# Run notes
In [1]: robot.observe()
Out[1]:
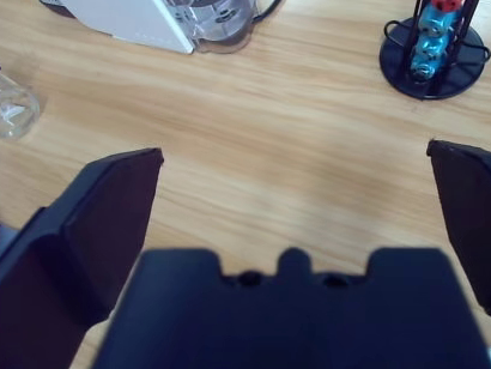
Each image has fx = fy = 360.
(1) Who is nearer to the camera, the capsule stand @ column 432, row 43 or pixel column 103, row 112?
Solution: capsule stand @ column 432, row 43
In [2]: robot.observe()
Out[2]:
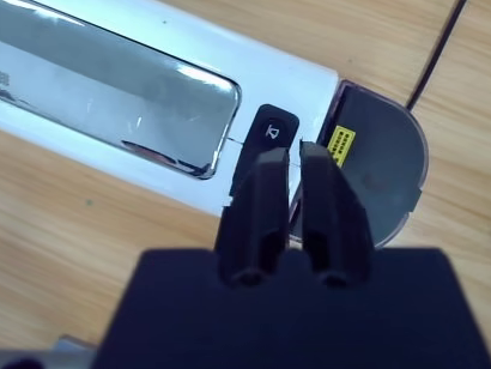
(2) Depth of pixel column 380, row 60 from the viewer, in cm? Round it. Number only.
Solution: 35
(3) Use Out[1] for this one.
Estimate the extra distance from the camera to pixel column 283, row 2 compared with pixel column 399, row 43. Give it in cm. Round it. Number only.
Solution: 8
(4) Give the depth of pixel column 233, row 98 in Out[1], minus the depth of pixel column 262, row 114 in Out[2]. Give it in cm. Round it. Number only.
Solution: 26
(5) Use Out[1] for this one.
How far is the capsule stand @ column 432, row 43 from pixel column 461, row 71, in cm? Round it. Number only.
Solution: 8
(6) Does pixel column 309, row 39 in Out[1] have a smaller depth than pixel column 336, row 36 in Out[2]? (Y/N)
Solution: N
